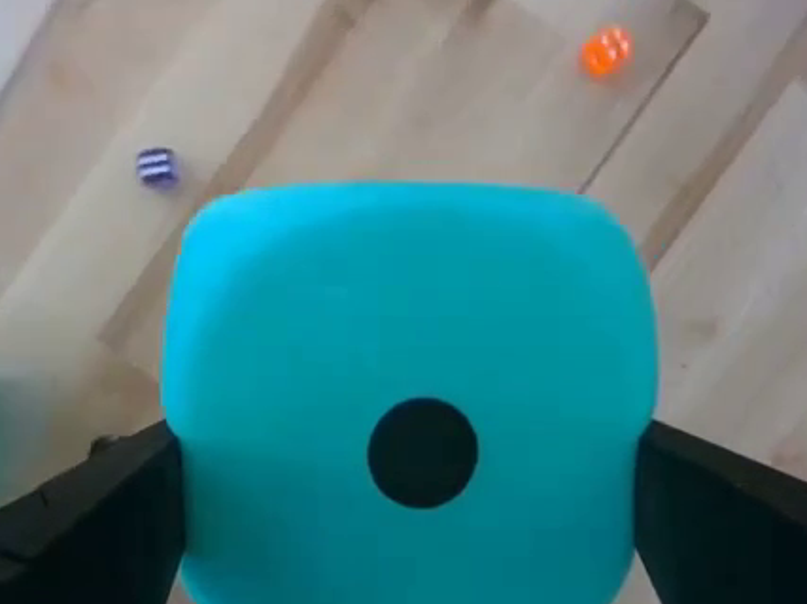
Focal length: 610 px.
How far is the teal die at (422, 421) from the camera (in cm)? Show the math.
True size ≈ 7.4 cm
Opposite edges: (169, 421), (649, 421)
Size in the image = 649 - 169 = 480 px
Distance from the camera = focal length × true size / size in the image = 610 × 7.4 / 480 = 9.4 cm
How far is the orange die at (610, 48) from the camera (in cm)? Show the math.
True size ≈ 2.1 cm
Opposite edges: (585, 66), (629, 36)
Size in the image = √((629 - 585)² + (66 - 36)²) = 53 px
Distance from the camera = focal length × true size / size in the image = 610 × 2.1 / 53 = 24.2 cm
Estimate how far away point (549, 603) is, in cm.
9.7
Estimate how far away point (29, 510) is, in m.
0.069
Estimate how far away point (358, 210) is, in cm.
9.0
